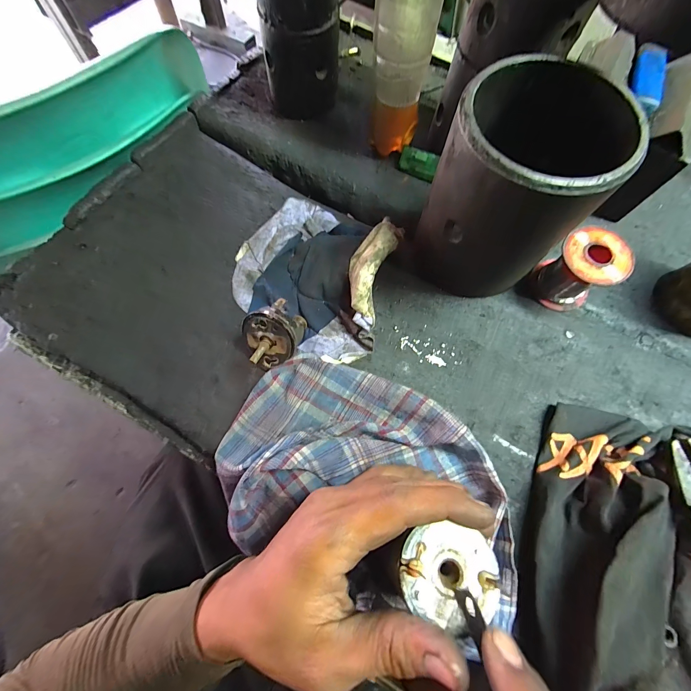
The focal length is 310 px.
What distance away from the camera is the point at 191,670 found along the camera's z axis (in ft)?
0.629

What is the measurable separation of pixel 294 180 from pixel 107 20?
93.59 inches

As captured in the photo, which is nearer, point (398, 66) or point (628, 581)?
point (628, 581)

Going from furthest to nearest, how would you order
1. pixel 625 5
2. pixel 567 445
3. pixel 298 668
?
pixel 567 445 > pixel 625 5 > pixel 298 668

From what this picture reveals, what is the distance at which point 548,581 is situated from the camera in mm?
205

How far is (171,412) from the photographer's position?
255mm

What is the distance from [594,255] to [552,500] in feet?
0.634

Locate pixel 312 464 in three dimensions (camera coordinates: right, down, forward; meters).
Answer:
(-0.025, 0.090, 0.233)

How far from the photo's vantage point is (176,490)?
16.98 inches

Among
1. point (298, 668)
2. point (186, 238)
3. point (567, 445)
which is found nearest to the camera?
point (298, 668)

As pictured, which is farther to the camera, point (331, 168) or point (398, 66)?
point (331, 168)

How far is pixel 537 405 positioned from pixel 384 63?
32.4 centimetres

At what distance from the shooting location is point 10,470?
3.273 feet

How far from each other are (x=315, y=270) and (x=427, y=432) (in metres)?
0.169

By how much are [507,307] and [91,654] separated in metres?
0.432

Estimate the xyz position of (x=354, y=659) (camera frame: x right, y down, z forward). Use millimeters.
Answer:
(4, 141, 138)

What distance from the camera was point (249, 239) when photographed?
310mm

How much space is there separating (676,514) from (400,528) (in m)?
0.220

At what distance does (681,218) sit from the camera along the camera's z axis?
1.089ft

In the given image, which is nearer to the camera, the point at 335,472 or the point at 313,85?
the point at 335,472

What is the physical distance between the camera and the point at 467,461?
23.7 cm

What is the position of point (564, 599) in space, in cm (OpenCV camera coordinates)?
(14.4, 16.7, 20.2)

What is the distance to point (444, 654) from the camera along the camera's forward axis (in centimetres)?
12.5
